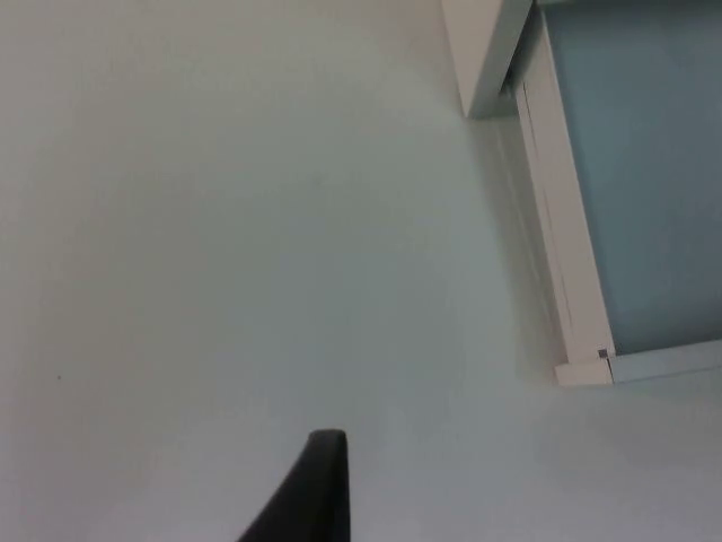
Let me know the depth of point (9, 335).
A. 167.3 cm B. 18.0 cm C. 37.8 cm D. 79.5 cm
C. 37.8 cm
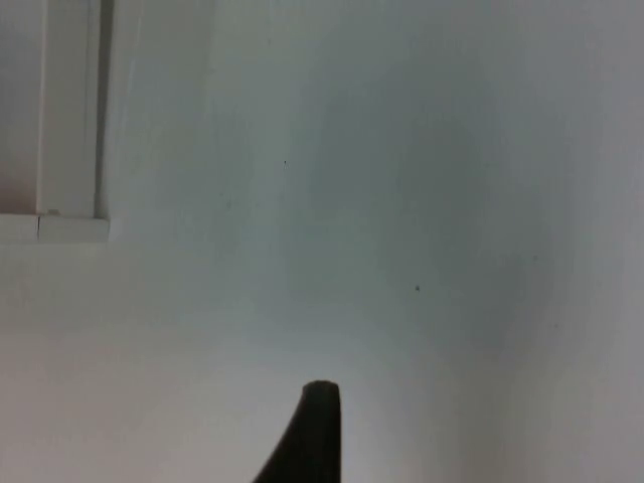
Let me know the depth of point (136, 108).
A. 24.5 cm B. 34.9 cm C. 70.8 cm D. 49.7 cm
B. 34.9 cm
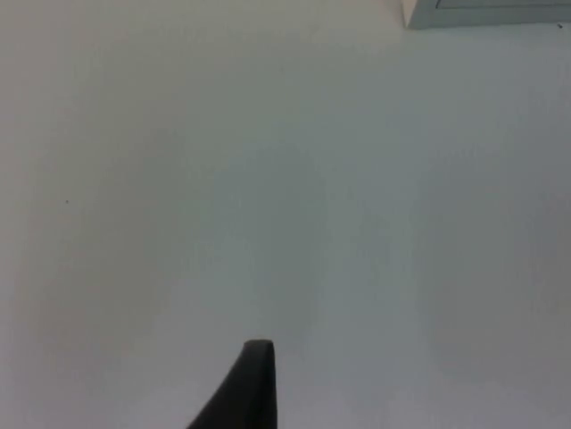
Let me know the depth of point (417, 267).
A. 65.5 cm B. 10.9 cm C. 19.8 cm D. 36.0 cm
D. 36.0 cm
